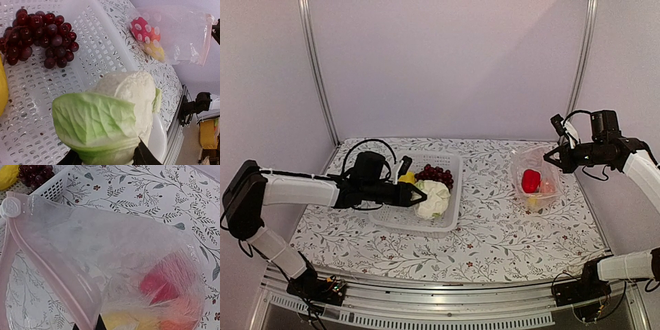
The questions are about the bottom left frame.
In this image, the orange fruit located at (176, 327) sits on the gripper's right.
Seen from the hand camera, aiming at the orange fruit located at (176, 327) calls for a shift down.
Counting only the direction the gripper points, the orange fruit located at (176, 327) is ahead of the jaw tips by eleven centimetres.
